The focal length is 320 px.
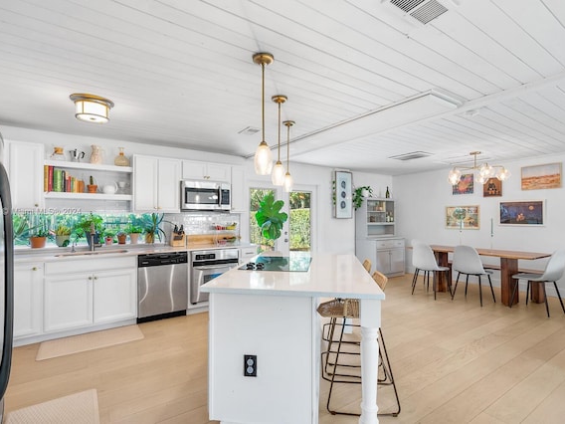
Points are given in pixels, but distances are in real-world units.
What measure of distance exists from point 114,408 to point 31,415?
53cm

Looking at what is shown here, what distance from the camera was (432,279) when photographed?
6491 millimetres

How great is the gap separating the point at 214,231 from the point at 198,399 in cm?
299

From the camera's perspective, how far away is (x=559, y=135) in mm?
4129

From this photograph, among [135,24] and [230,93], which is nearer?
[135,24]

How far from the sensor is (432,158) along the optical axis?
5572 millimetres

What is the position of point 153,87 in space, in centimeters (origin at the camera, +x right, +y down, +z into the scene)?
(-105, -101, 256)

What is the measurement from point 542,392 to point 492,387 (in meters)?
0.33

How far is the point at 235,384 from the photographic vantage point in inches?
75.8

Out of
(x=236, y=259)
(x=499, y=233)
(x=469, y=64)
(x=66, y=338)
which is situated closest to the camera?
(x=469, y=64)

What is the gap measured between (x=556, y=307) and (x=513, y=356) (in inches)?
92.6

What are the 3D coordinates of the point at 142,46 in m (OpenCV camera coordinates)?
(-0.86, -1.02, 1.95)

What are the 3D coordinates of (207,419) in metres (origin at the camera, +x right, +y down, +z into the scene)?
(-0.49, 1.35, 2.06)

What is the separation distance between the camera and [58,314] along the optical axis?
131 inches

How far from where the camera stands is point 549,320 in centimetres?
402

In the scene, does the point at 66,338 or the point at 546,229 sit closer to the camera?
the point at 66,338

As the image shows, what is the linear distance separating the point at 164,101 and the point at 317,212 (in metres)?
4.11

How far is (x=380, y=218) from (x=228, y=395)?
6087mm

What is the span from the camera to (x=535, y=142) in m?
4.48

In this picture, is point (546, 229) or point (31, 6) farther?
point (546, 229)

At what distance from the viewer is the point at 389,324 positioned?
384cm

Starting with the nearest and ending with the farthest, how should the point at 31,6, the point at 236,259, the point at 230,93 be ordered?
the point at 31,6, the point at 230,93, the point at 236,259

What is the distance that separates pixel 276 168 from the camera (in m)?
2.80
